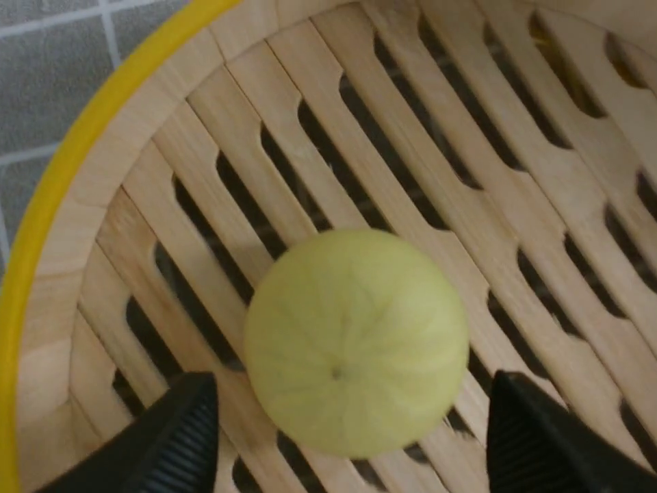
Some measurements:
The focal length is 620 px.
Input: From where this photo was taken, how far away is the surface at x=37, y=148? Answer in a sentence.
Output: The camera sees the surface at x=37, y=148 at a depth of 20.1 centimeters.
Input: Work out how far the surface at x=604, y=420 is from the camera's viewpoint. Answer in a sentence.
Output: The depth of the surface at x=604, y=420 is 17.4 centimeters.
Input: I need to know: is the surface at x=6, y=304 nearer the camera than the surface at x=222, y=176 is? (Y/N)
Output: Y.
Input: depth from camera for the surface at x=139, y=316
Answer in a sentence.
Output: The camera is separated from the surface at x=139, y=316 by 17.0 centimeters.
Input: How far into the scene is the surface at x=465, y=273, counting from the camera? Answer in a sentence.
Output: The z-distance from the camera to the surface at x=465, y=273 is 17.6 centimeters.
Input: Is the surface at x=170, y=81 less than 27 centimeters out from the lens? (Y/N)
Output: Y.
